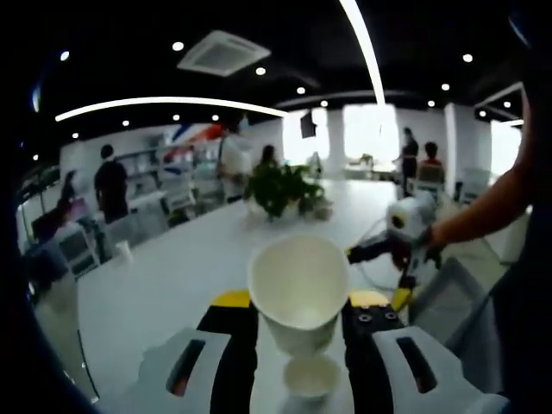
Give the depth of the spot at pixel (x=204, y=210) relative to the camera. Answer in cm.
200.8cm

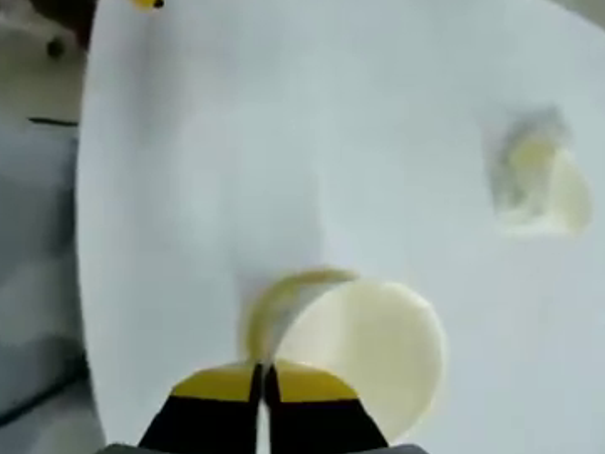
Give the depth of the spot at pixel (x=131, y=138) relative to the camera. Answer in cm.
24.4cm

